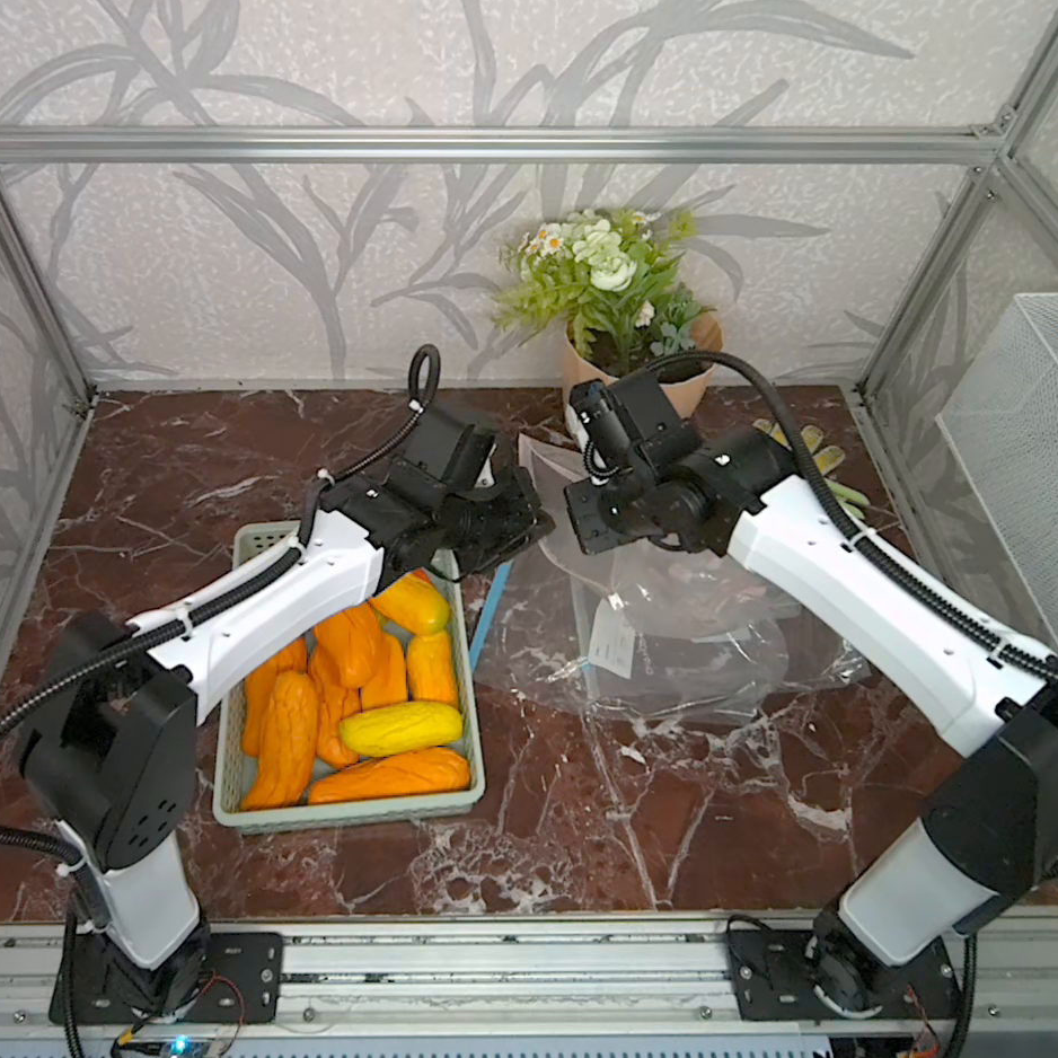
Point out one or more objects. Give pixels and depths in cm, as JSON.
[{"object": "large orange mango", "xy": [289, 739], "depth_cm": 80.9}, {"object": "orange mango right side", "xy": [432, 654], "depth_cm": 90.7}, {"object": "long orange mango front", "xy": [404, 772], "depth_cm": 82.0}]
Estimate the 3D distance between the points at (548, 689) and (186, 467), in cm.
57.1
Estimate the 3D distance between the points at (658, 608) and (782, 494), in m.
0.400
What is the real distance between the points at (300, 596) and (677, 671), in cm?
55.8
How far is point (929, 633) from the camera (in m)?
0.473
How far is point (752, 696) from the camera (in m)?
0.881
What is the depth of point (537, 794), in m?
0.860
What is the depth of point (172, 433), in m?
1.189
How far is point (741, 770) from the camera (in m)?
0.873
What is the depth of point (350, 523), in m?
0.602
